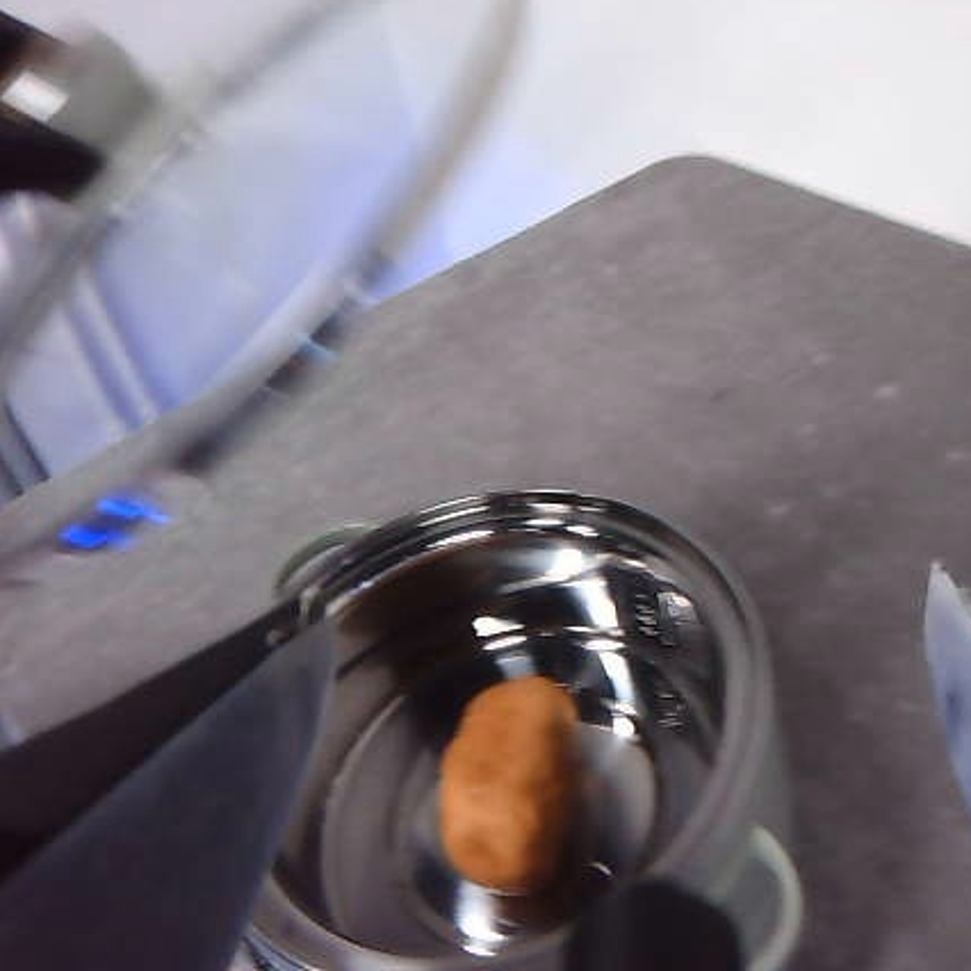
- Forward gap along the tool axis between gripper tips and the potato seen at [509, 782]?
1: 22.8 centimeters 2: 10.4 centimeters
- 1
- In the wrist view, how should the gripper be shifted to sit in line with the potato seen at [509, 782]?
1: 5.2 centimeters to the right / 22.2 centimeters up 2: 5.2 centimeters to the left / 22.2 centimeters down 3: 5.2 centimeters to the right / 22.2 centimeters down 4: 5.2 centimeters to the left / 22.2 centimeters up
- 2
